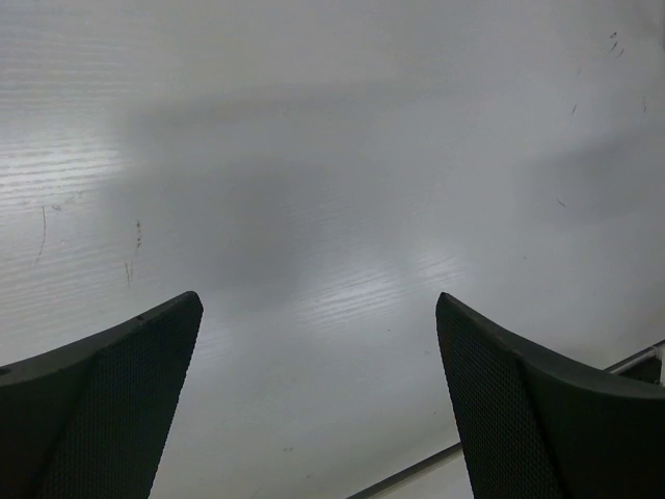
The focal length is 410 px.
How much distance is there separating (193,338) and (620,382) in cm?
12.0

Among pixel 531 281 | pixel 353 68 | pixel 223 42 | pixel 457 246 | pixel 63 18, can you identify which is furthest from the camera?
pixel 531 281

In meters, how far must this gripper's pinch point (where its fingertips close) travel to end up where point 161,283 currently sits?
0.177

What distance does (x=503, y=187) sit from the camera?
39.8cm

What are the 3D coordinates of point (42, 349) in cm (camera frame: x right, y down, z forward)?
(-18.9, 6.3, 26.3)

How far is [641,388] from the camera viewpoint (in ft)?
0.224

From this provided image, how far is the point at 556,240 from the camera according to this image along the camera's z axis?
17.58 inches

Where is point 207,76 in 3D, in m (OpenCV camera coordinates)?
(-0.083, -0.117, 0.269)

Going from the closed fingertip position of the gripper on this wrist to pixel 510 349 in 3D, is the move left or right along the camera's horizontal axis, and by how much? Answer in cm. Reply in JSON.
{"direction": "right", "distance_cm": 4.7}

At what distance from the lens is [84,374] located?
3.16 inches

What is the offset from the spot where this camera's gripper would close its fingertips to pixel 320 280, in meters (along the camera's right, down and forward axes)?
(-0.004, 0.005, 0.187)

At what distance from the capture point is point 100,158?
254 mm

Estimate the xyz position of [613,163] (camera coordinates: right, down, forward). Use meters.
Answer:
(0.320, -0.102, 0.460)

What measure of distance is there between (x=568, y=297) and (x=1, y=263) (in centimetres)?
53.5

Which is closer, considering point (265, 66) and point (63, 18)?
point (63, 18)

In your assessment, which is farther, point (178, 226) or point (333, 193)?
point (333, 193)

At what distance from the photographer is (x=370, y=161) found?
13.07 inches

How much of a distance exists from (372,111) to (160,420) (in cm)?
27.5

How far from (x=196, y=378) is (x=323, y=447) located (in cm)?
14.2

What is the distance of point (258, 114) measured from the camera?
11.33 inches

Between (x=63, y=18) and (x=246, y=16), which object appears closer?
(x=63, y=18)

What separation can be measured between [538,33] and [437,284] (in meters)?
0.251

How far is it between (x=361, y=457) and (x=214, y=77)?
358 millimetres

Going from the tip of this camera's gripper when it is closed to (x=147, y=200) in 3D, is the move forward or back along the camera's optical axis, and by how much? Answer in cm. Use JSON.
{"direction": "forward", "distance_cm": 12.1}

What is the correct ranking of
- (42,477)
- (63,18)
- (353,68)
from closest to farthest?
1. (42,477)
2. (63,18)
3. (353,68)

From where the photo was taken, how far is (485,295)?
420mm

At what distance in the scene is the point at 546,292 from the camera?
0.458 metres
